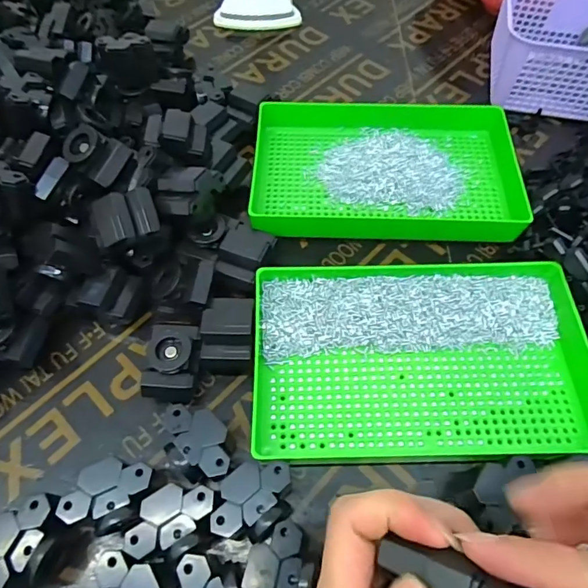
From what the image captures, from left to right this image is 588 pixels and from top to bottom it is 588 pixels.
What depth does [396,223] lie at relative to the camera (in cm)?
43.1

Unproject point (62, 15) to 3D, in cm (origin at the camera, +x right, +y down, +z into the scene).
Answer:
(-26.9, -32.3, 53.6)

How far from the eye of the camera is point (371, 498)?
185 mm

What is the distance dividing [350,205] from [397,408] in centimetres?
19.3

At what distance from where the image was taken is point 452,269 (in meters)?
0.38

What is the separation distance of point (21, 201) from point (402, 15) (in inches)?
20.72

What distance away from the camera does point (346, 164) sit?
1.478 feet

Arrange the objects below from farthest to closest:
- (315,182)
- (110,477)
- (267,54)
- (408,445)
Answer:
(267,54) → (315,182) → (408,445) → (110,477)

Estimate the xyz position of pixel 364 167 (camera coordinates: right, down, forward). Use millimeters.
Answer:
(67, -122, 444)

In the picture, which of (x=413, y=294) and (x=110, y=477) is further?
(x=413, y=294)

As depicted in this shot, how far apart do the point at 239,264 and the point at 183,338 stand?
3.11 inches

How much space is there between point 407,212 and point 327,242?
7.9 cm

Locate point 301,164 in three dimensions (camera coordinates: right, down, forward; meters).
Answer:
(0.008, -0.130, 0.462)

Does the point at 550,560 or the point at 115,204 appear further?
the point at 115,204

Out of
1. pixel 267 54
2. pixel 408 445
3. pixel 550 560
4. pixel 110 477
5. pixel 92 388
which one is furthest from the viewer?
pixel 267 54

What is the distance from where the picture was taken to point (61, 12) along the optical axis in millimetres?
540

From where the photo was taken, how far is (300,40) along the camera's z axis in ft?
1.91

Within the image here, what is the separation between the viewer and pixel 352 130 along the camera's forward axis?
484 mm

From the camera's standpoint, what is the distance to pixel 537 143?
19.23 inches

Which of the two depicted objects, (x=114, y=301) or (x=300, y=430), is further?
(x=114, y=301)

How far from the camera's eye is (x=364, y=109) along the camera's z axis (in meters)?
0.48

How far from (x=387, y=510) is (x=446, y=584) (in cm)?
3.1

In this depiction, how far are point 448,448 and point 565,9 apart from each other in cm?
52.4
